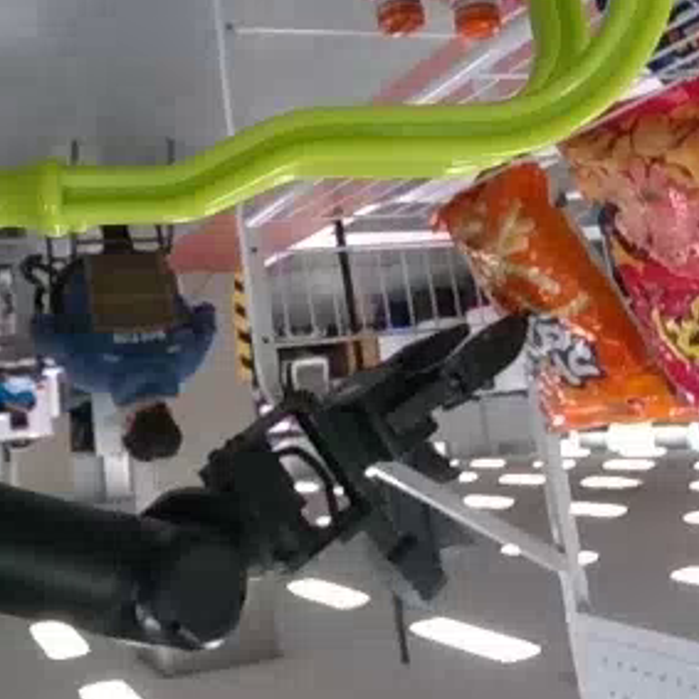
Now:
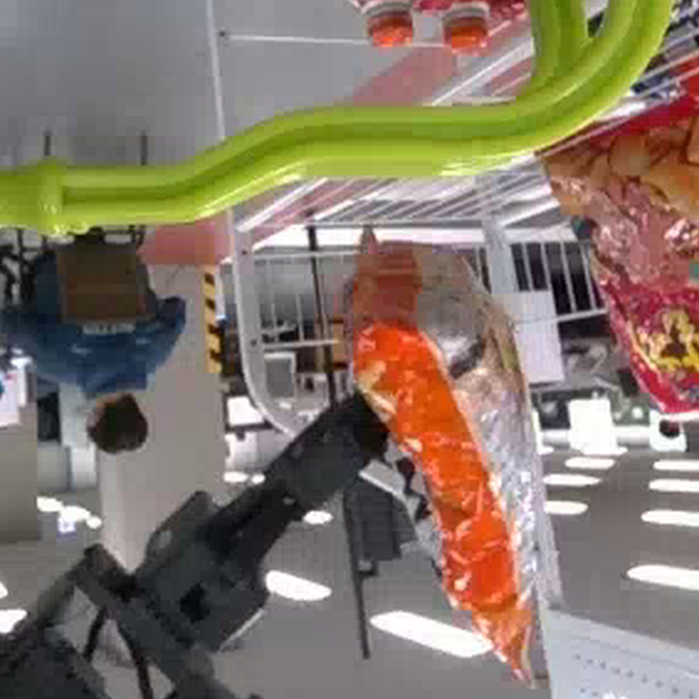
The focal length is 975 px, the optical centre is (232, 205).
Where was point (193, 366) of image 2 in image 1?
[225, 373]
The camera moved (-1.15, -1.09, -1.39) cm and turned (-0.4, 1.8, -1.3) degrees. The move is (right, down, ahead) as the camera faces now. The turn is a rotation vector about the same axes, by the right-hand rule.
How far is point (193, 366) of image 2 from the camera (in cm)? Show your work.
In image 1: (225, 373)
Lens distortion: small
With the camera's turn undone = (225, 373) rotated by (0.4, -1.8, 1.3) degrees = (191, 366)
Shift in x = 191 - 193 = -2 px, too small to triangulate
Depth by eye ~ 555.5 cm
